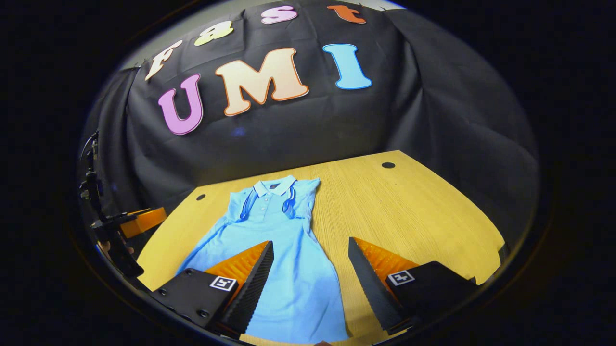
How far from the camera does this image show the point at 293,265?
24.9cm

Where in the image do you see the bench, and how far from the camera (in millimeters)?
(409,211), 311 millimeters

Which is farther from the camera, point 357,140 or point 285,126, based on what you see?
point 357,140

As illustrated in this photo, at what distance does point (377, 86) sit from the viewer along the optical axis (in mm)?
530

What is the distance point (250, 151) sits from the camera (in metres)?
0.634

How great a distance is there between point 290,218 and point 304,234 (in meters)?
0.070

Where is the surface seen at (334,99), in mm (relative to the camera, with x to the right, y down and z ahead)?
(106, -366, 557)

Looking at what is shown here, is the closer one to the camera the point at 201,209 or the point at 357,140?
the point at 201,209

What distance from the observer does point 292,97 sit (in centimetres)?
53.8

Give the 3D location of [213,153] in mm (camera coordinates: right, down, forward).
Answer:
(-446, -127, 614)

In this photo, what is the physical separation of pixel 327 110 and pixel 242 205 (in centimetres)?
52.0

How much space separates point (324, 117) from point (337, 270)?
596mm

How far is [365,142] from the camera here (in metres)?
0.666

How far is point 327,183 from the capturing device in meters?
0.521

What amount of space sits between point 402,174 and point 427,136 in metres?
0.468

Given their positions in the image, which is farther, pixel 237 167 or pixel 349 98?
pixel 237 167

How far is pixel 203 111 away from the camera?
48.8cm

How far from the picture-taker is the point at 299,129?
61.0 cm
